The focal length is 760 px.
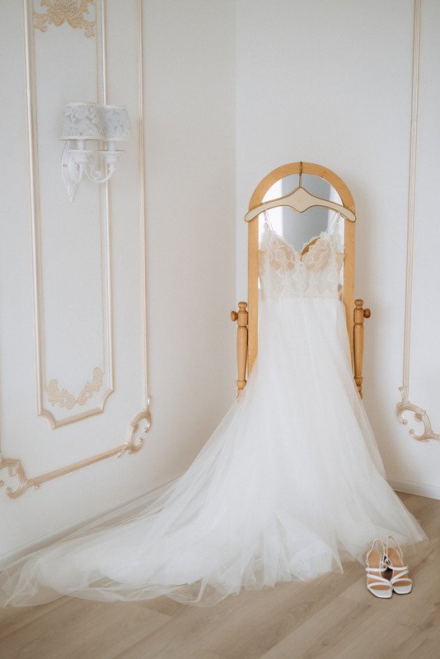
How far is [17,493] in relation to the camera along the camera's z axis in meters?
3.07

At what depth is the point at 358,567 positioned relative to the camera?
10.2 ft

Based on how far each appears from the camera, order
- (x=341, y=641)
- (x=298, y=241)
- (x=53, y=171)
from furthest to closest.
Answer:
(x=298, y=241) > (x=53, y=171) > (x=341, y=641)

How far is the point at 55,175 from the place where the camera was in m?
3.10

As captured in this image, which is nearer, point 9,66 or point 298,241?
point 9,66

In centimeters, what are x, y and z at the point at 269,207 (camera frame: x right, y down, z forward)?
(24, -58, 365)

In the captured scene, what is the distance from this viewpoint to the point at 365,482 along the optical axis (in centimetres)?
342

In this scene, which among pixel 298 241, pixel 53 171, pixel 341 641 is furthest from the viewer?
pixel 298 241

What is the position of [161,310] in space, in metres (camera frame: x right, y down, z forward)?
(-0.29, -0.10, 3.77)

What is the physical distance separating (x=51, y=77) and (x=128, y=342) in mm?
1220

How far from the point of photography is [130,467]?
12.0 feet

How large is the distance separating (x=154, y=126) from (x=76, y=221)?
2.36ft

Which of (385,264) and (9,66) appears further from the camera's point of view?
(385,264)

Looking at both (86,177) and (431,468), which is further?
(431,468)

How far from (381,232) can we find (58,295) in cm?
167

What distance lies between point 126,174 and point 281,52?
1197 mm

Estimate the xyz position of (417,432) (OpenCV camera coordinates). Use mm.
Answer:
(1004, 522, 3873)

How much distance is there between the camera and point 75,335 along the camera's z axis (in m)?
3.26

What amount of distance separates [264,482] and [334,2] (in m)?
2.39

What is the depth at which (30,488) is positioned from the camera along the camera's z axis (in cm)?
314

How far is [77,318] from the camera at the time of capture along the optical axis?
10.7ft

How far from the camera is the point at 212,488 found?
3.31 m

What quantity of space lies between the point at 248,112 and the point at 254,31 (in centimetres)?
42
